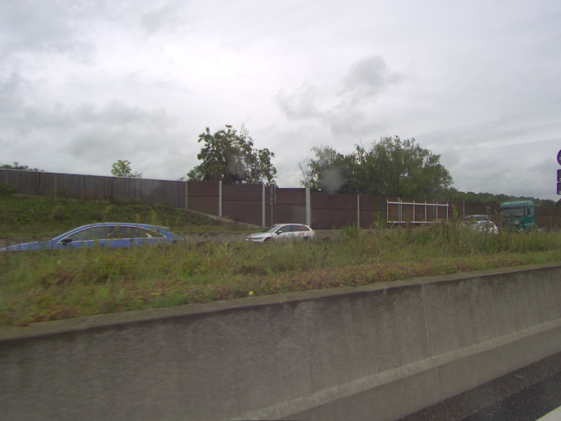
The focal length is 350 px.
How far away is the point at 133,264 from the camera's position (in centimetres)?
351

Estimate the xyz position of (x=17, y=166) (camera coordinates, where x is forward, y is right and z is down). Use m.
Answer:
(25.94, -20.35, -3.29)

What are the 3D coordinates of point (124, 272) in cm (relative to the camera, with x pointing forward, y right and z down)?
(337, -155, 59)

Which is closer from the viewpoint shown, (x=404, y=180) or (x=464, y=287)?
(x=464, y=287)

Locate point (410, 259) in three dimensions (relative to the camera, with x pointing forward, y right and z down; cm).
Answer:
(508, 187, 68)

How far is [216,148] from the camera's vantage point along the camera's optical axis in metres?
38.9

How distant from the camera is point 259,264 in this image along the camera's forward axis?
4.13m

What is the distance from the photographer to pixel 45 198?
2442cm

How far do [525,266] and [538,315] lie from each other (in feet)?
1.78

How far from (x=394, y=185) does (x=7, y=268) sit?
181 ft

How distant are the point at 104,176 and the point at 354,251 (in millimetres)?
26936

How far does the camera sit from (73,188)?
2649 cm

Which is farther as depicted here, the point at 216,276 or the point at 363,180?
the point at 363,180

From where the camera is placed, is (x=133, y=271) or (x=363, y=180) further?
(x=363, y=180)

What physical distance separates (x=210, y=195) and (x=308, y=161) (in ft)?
114

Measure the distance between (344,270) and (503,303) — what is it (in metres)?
1.68

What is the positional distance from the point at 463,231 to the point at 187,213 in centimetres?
2585

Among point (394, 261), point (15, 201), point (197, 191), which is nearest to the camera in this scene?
point (394, 261)

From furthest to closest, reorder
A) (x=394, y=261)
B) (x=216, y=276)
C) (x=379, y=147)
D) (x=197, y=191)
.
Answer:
(x=379, y=147)
(x=197, y=191)
(x=394, y=261)
(x=216, y=276)

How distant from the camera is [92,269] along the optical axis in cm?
326

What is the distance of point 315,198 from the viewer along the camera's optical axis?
103ft

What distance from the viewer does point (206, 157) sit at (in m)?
37.2

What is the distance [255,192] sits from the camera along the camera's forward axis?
31.0 m
